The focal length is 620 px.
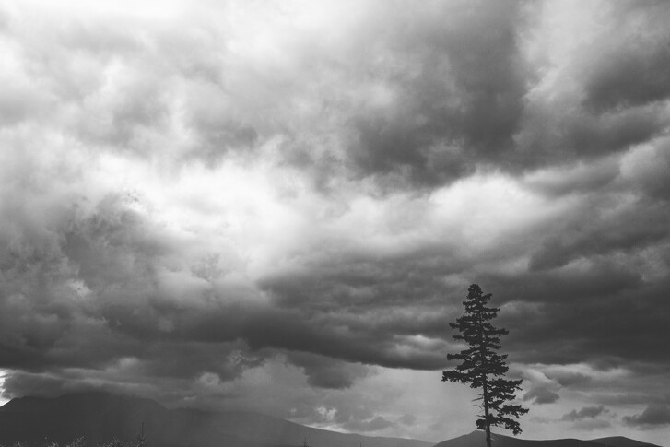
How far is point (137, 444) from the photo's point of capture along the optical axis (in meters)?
47.8

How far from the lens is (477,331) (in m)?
53.9

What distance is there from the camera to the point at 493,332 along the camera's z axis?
53.8 metres

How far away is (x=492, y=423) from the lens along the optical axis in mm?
52290

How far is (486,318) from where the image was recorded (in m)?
54.2

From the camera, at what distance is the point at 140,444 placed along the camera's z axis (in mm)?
45210

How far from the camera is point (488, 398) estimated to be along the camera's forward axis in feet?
173

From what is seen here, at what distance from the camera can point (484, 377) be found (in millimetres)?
52990

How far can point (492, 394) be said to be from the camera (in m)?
52.8
